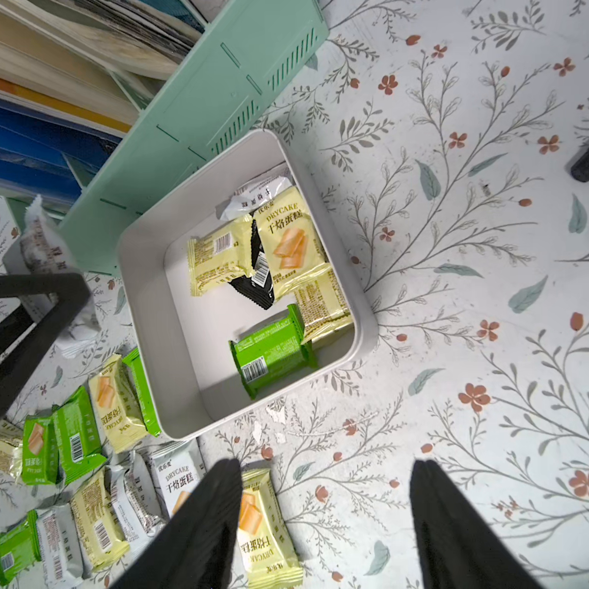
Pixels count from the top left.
### Exercise: find the lateral displacement from the fingertips to the yellow packet at column 220, row 254.
A) right 0.100 m B) left 0.100 m
B

### What lateral offset do the fingertips have to make up to be aligned with the green packet at column 76, row 426?
A) right 0.280 m B) left 0.280 m
B

### gripper pushed 0.36 m where it points... still short of the yellow packet at column 220, row 254?
A) Yes B) No
B

### If the gripper moves 0.08 m in the direction it points, is it still short of the green packet at column 76, row 426, or not?
A) No B) Yes
B

